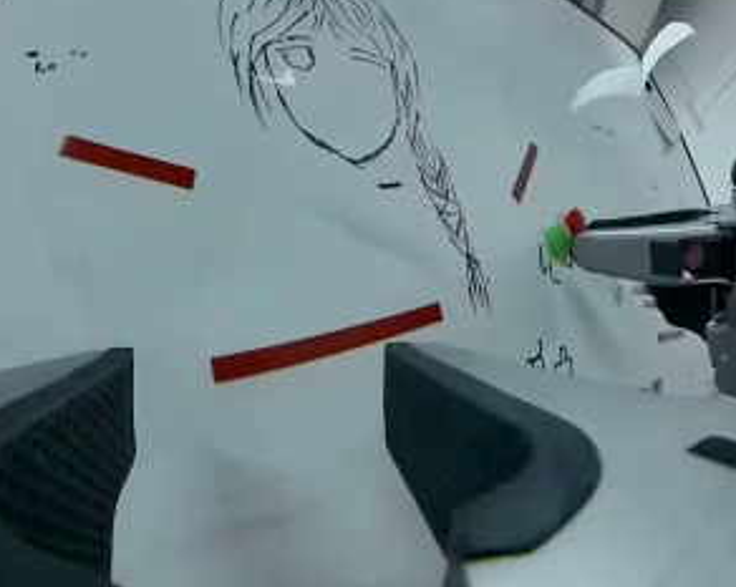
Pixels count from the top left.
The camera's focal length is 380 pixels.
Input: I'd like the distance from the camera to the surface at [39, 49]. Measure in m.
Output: About 0.111 m.
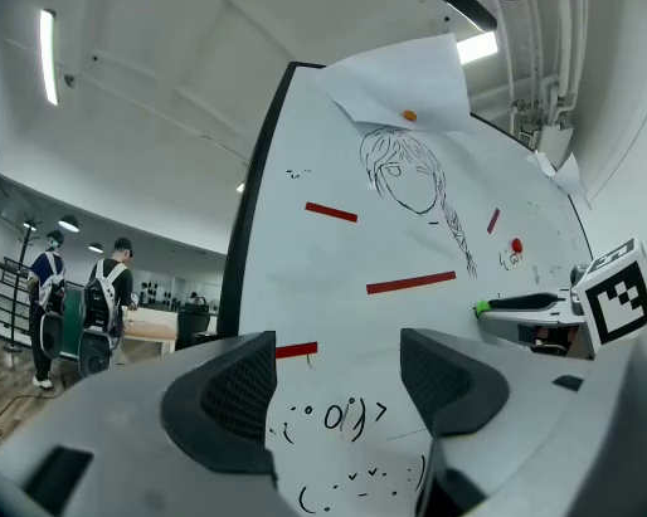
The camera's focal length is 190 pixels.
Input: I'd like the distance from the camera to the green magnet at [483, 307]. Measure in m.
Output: About 0.197 m.
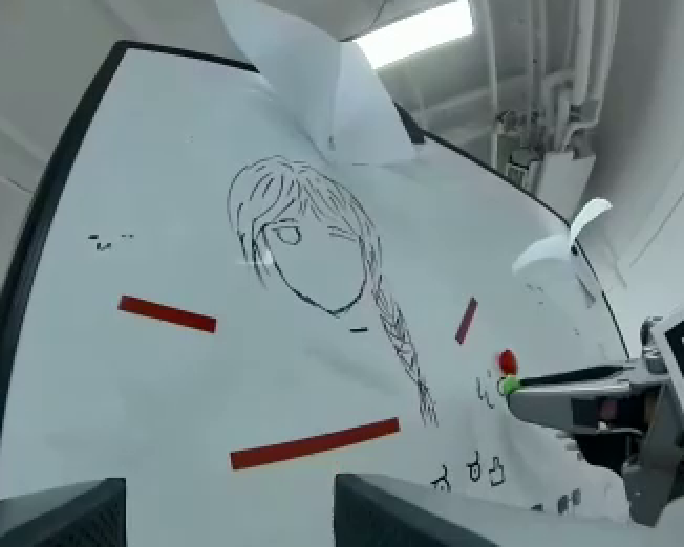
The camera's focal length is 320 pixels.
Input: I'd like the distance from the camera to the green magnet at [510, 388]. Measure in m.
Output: About 0.265 m.
